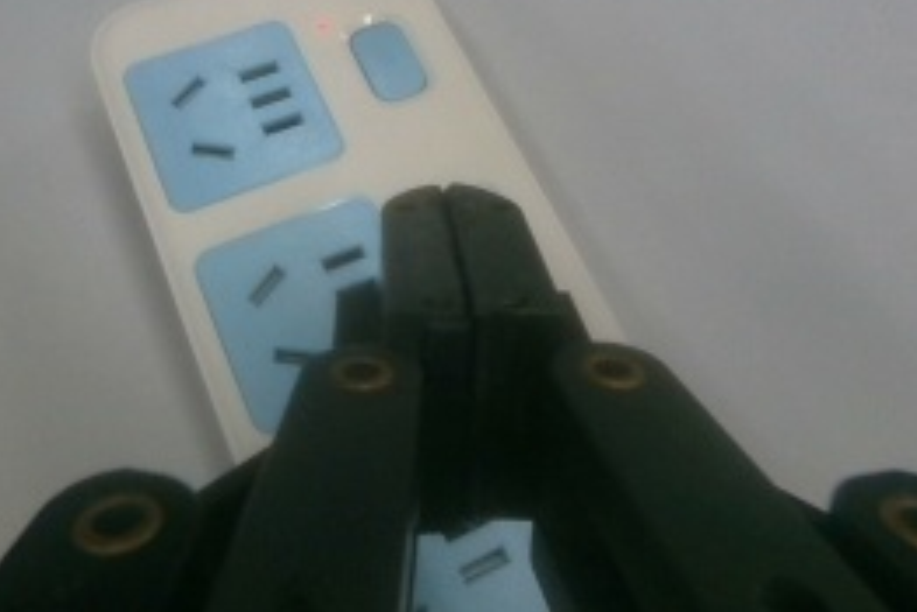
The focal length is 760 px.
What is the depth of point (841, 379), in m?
0.168
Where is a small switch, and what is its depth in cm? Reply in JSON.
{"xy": [386, 54], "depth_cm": 15.6}
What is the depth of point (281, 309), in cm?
13.2
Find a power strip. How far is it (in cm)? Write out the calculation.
Position in the image: (299, 103)
Endpoints: (159, 246), (506, 126)
Apparent size = sqrt((506 - 159)^2 + (246 - 126)^2) = 367 px
Actual size: about 7.0 cm
Depth = focal length * actual size / apparent size = 760 * 7.0 / 367 = 14.5 cm
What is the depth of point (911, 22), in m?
0.213
